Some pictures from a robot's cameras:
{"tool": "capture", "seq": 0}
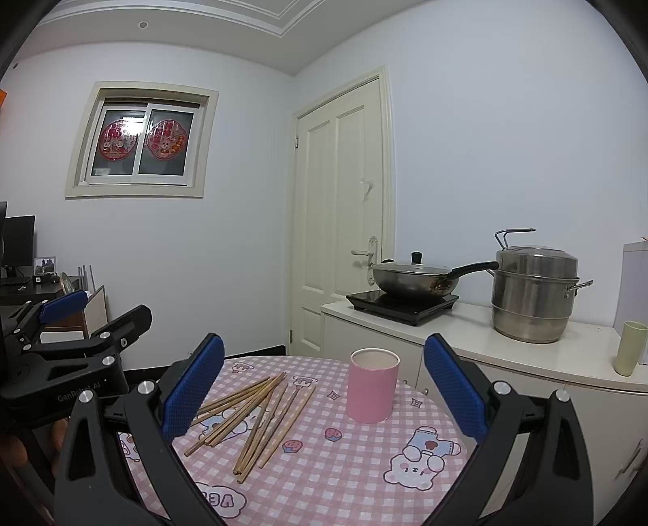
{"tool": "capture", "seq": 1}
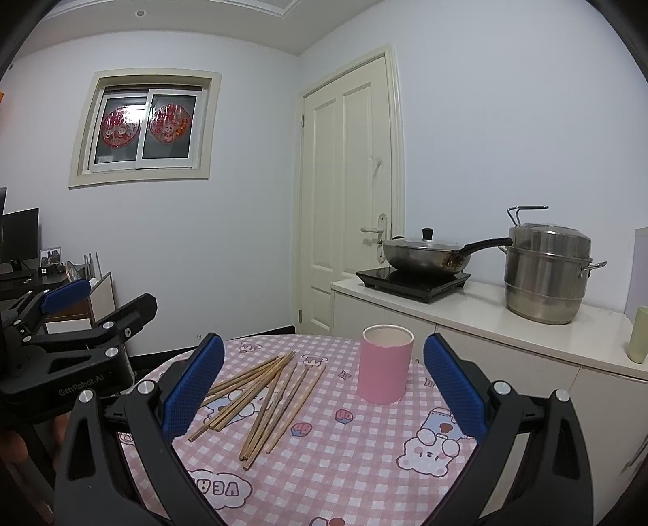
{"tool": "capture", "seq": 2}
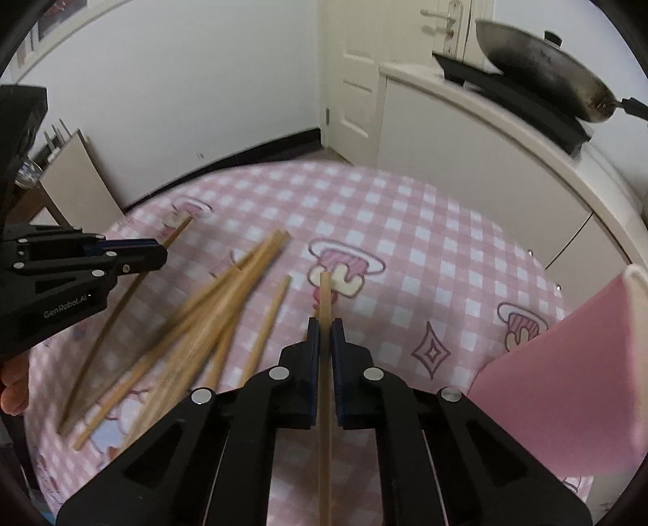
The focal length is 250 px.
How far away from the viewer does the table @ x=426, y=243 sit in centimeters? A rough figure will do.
The table @ x=426, y=243 sits about 18 centimeters away.
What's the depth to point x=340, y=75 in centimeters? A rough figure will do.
Roughly 107 centimeters from the viewpoint.
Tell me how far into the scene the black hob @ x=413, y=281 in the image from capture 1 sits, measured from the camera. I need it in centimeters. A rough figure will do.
About 71 centimeters from the camera.
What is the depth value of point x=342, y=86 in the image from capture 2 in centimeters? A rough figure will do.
Its depth is about 111 centimeters.
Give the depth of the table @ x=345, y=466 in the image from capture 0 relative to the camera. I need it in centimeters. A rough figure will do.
Maybe 25 centimeters.
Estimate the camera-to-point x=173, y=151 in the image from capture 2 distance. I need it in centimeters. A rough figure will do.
Roughly 112 centimeters from the viewpoint.
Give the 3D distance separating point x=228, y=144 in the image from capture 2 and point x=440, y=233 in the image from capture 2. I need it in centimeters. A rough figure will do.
My estimate is 145 centimeters.
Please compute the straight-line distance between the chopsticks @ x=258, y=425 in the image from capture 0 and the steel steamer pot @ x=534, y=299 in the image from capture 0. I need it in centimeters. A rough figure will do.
I get 65 centimeters.
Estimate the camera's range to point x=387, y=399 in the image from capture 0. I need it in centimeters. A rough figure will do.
35 centimeters, roughly.
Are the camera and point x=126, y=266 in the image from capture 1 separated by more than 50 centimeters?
yes
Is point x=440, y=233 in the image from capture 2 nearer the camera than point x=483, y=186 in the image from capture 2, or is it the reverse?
Point x=440, y=233 in the image from capture 2 is closest.
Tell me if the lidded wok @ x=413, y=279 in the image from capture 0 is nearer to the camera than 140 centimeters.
yes
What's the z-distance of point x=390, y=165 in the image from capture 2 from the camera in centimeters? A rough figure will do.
44 centimeters from the camera.
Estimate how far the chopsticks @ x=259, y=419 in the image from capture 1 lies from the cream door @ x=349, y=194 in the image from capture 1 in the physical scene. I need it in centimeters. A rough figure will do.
Best guess: 132 centimeters.
